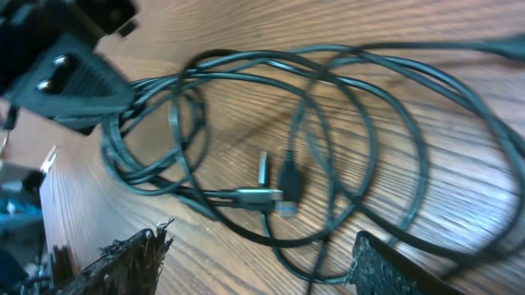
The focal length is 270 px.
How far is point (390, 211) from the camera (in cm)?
15.2
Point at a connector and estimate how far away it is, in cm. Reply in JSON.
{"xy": [290, 184], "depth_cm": 18.8}
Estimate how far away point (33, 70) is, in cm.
18.7
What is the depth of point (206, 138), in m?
0.29
